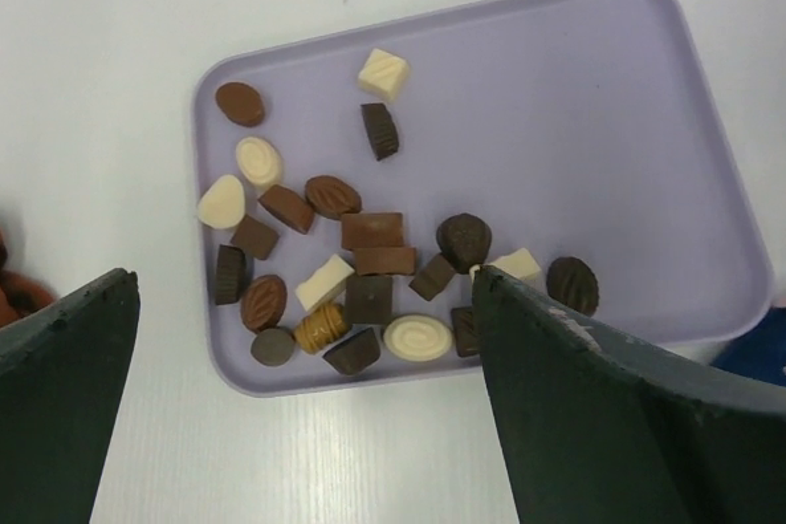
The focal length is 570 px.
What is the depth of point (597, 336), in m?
0.097
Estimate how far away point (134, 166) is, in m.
0.396
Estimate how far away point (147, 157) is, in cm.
39.5
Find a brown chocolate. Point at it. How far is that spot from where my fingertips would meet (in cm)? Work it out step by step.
Where the fingertips would meet: at (303, 279), depth ≈ 14.9 cm
Brown chocolate: at (370, 228), depth ≈ 33.0 cm
Forward = object depth - fingertip depth = 33.0 - 14.9 = 18.1 cm
Right of the fingertips ≈ 3.6 cm
Down from the fingertips ≈ -0.7 cm
Straight-line distance = √(forward² + right² + down²) = √(18.1² + 3.6² + (-0.7)²) = 18.5 cm
